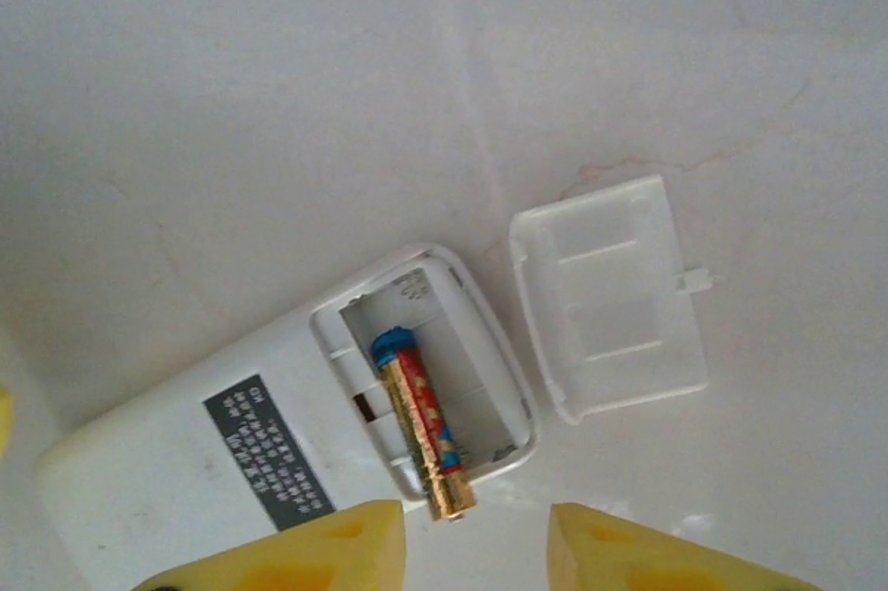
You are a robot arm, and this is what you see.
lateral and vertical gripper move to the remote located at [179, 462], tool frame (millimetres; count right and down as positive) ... [-73, +22]
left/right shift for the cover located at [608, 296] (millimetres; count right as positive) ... +29
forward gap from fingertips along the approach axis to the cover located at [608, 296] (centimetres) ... 5.0
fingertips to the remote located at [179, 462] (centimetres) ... 8.6
